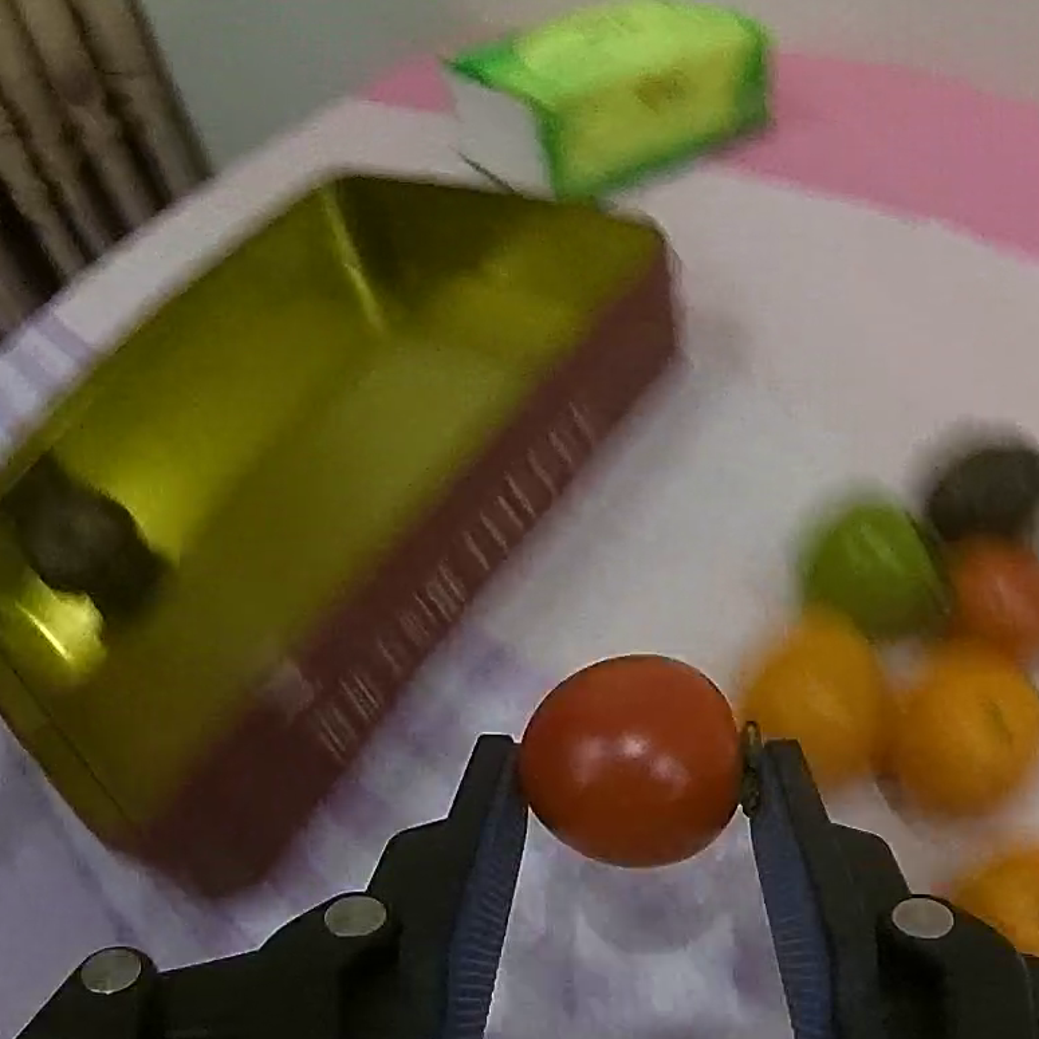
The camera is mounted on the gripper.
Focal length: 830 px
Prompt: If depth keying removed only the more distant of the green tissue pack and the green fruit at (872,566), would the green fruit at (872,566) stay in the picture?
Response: yes

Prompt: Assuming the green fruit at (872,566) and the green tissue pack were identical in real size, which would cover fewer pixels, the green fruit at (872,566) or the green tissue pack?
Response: the green tissue pack

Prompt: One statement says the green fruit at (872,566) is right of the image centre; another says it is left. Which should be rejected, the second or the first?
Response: the second

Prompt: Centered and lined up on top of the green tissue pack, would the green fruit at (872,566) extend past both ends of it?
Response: no

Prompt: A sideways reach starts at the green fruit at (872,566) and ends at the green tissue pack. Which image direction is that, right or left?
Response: left

